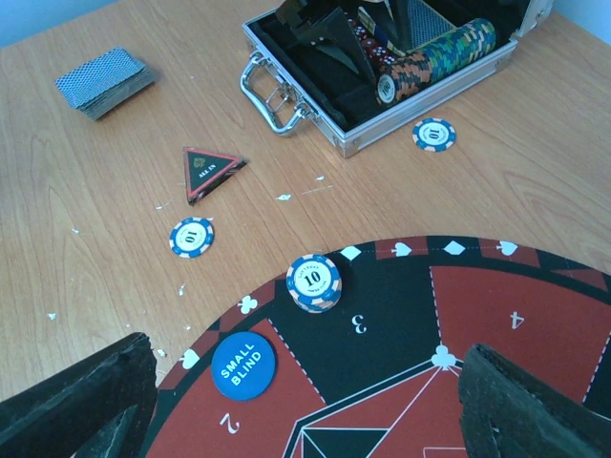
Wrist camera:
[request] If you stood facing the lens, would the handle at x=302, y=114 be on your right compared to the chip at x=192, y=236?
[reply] No
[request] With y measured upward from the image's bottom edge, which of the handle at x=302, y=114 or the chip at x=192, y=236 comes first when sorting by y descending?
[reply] The handle
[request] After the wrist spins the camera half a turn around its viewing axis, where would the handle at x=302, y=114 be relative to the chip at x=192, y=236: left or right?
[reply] Left
